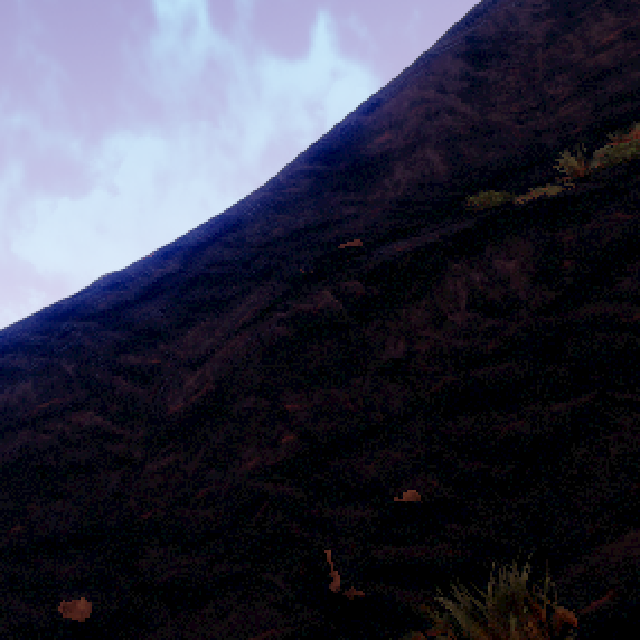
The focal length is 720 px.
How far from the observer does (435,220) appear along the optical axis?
9.76 meters

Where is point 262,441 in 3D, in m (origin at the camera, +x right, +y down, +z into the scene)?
(-0.62, 1.19, 7.34)

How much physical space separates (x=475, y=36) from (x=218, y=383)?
809 cm

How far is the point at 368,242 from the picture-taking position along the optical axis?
9592 millimetres

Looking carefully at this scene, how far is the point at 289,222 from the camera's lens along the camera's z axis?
36.2 feet

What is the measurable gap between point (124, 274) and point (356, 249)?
4866mm

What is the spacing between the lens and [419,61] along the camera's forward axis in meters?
13.3

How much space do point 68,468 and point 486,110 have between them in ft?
27.3

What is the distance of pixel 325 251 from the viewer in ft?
32.4

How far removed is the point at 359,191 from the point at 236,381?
4453 millimetres

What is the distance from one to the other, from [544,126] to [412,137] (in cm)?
201

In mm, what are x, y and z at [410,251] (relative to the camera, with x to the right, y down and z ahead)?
(967, -811, 8195)

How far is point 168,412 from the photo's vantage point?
828cm

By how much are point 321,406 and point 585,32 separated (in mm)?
7990

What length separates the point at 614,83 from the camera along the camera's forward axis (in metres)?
10.7

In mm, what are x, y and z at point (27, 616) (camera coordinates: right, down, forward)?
(-2600, 2577, 6307)

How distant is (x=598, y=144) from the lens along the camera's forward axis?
33.1ft

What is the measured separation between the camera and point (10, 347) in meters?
10.7
